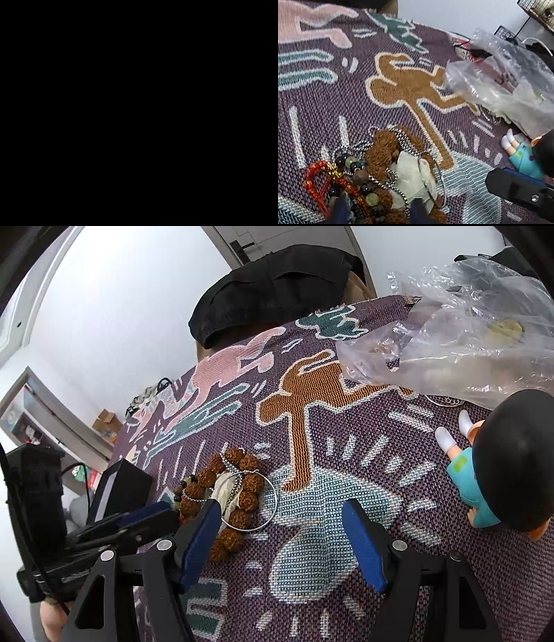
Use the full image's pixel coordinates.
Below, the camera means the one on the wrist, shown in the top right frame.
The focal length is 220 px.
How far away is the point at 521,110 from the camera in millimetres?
269

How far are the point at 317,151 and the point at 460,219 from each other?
5.52 inches

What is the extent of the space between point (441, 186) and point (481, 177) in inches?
2.40

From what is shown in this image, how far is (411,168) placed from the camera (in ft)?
0.528

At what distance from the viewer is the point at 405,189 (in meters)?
0.147

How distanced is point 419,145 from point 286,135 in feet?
0.374

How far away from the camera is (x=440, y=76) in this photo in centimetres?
34.0

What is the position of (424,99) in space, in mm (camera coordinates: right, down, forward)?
(10, -15, 276)

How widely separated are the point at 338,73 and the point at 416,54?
16.3 cm

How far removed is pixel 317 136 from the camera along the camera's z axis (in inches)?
6.58

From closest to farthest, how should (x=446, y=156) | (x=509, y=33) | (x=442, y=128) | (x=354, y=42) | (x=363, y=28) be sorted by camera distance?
(x=446, y=156) → (x=442, y=128) → (x=354, y=42) → (x=363, y=28) → (x=509, y=33)

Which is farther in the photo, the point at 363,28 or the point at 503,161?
the point at 363,28

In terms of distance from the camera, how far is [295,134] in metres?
0.157

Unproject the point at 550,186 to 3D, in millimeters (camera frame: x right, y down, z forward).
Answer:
(96, 46, 123)

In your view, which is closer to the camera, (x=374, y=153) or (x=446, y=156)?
(x=374, y=153)

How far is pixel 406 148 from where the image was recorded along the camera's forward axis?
0.577 ft

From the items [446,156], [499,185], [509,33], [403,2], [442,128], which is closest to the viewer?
[499,185]

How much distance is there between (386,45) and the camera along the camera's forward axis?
13.15 inches

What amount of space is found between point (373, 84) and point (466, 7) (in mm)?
839

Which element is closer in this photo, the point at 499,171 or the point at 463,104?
the point at 499,171

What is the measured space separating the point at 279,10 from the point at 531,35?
0.794 m

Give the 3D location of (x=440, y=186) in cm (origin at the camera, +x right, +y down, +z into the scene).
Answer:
(2.5, 6.8, 19.4)

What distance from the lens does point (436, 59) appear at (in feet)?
1.261
